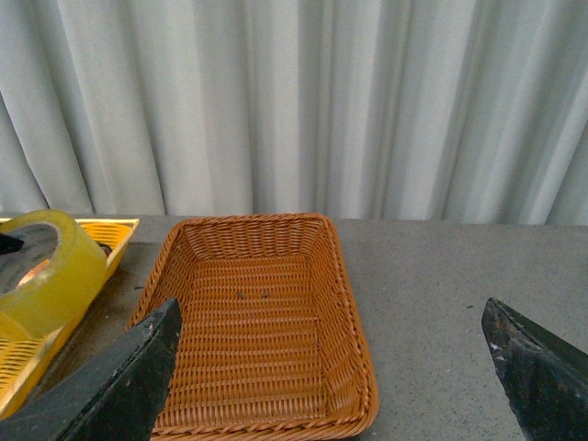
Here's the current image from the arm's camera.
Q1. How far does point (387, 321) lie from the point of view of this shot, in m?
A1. 0.471 meters

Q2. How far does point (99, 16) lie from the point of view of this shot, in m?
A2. 0.519 meters

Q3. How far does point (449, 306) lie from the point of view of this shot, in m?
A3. 0.497 meters

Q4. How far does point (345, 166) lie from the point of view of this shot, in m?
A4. 0.677 meters

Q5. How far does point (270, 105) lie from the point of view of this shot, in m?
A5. 0.613 meters

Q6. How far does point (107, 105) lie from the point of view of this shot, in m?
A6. 0.583 meters

